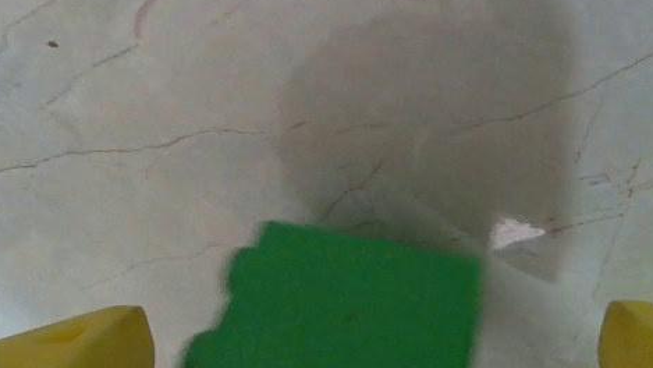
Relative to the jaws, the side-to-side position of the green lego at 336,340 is 0.6 cm left.
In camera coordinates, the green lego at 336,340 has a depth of 8.5 cm.
